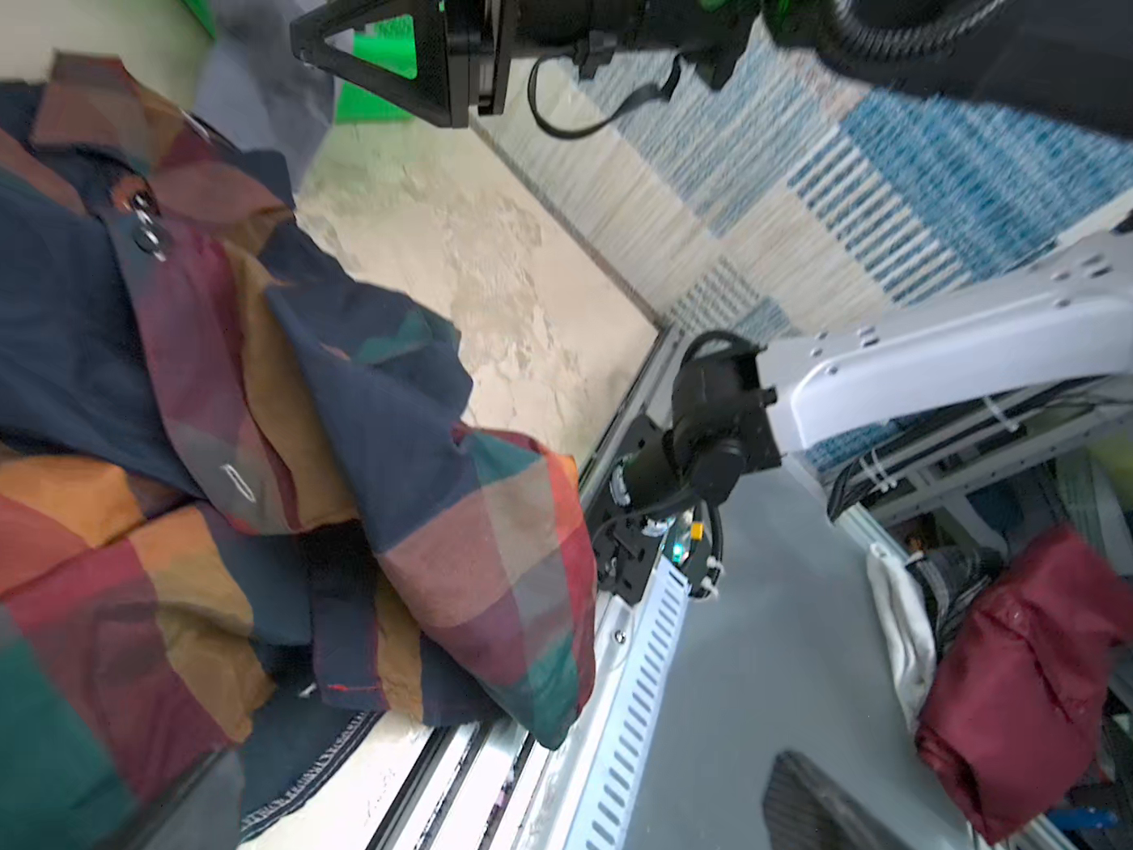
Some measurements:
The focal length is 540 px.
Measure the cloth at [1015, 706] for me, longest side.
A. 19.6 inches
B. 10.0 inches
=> B.
